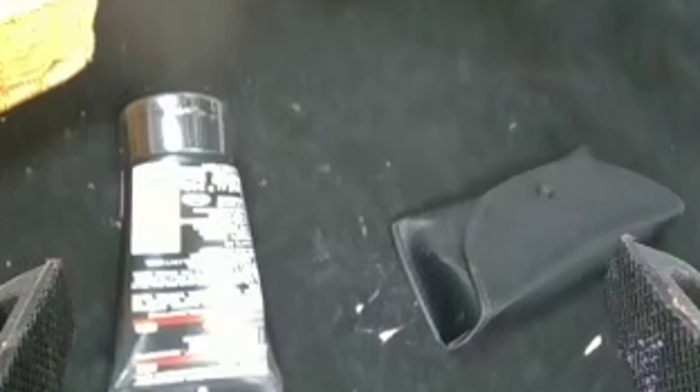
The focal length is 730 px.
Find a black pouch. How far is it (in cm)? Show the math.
Location: (510, 245)
Edge pixels: (513, 178), (568, 288)
Size in pixels = √((568 − 513)² + (288 − 178)²) = 123 px
Physical size ≈ 6.5 cm
Distance from the camera = focal length × physical size ÷ size in pixels = 730 × 6.5 ÷ 123 = 38.6 cm
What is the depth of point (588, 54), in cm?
48.4
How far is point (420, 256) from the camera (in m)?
0.377
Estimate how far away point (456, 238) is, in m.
0.383
